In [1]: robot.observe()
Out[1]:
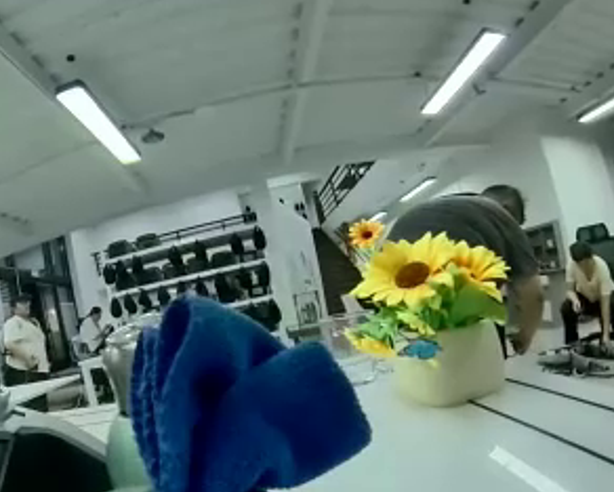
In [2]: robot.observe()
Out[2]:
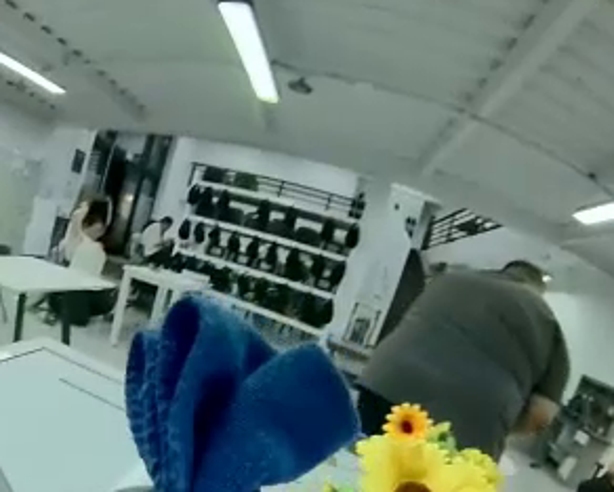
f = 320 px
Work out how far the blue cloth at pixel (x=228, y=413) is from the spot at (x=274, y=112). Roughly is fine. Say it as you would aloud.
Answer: four hundred two centimetres
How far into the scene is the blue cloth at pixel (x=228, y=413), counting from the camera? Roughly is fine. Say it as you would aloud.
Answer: eight centimetres
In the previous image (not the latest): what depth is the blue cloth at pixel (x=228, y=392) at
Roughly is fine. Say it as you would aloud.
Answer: nine centimetres
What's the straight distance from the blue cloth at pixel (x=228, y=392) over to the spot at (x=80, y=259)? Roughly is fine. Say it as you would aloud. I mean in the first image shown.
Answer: four hundred seventy-three centimetres
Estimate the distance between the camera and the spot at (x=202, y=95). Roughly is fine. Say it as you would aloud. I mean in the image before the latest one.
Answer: two hundred eighty-two centimetres
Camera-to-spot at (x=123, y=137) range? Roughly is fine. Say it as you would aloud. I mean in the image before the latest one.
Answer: two hundred thirty-six centimetres
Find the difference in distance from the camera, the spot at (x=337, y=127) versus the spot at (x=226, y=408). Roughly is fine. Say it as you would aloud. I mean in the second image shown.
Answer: three hundred seventy-one centimetres
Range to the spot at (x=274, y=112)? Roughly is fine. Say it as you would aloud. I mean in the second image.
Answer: three hundred seventy-five centimetres
